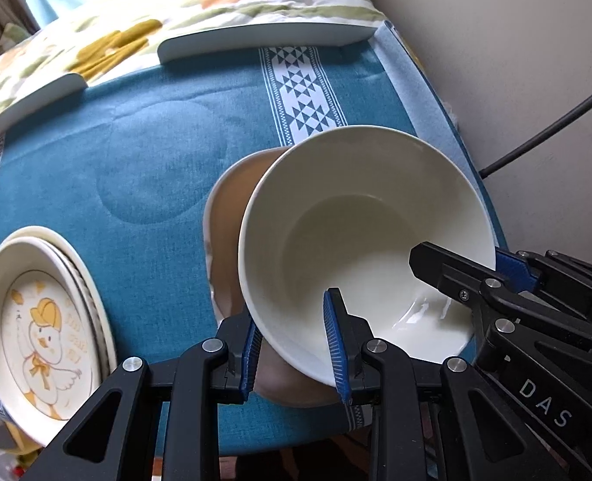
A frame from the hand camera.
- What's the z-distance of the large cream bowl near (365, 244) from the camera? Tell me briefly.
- Around 0.149 m.
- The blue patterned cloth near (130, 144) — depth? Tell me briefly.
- 0.208 m.
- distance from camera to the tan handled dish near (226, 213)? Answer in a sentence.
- The depth is 0.142 m.
